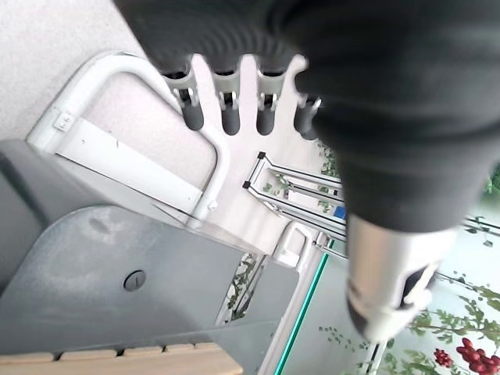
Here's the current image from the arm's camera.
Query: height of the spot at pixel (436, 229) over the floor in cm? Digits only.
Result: 65.1
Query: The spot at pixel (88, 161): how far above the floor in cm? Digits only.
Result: 0.0
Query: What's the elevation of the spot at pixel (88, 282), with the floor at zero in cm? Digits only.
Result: 42.4
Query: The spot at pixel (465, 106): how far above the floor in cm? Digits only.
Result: 64.9
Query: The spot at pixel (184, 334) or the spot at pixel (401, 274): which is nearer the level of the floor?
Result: spot at pixel (184, 334)
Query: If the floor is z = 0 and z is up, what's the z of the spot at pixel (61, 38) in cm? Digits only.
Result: 0.0
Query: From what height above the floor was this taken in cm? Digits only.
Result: 64.5
